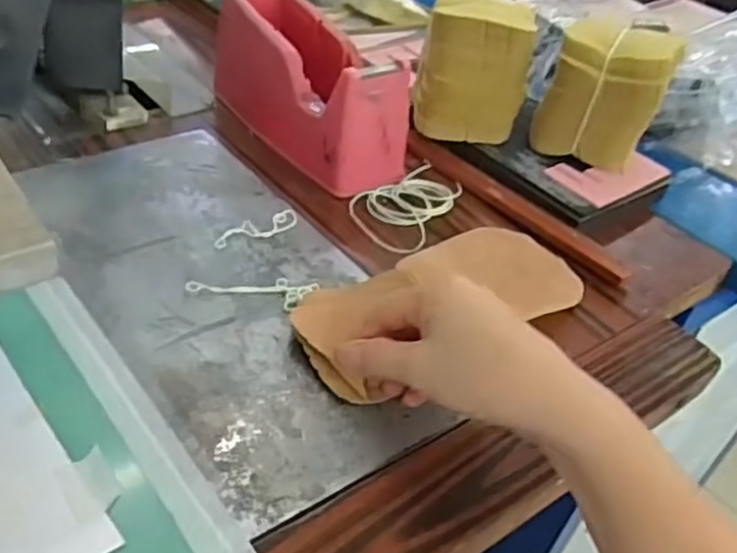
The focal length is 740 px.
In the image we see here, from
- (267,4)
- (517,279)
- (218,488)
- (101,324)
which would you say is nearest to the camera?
(218,488)

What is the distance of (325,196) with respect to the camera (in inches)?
22.32

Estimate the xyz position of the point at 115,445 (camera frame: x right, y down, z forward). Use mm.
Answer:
(-128, 85, 361)

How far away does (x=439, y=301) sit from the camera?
0.367 meters

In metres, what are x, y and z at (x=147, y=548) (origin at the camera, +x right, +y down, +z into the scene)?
(-0.100, 0.124, 0.322)

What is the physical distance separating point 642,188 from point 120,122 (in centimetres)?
42.0

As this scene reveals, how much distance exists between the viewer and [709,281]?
1.893 feet

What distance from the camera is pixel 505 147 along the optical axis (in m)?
0.621

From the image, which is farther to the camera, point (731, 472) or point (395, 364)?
point (731, 472)

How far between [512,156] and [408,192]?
0.093m

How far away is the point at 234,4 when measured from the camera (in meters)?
0.616

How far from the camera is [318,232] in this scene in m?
0.531

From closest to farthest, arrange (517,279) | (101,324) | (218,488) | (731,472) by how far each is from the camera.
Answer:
(218,488)
(101,324)
(517,279)
(731,472)

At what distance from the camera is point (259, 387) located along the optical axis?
409mm

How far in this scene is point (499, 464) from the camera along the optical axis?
0.388 meters

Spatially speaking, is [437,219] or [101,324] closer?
[101,324]

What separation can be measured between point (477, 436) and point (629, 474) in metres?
0.097

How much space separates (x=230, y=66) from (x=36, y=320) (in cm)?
31.1

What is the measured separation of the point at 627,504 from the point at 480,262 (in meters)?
0.203

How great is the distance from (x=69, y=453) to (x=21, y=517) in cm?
3.9

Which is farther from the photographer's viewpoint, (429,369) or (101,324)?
(101,324)

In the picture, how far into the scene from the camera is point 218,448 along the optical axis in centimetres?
37.1

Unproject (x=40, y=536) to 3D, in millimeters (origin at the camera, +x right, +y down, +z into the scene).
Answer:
(-148, 118, 318)
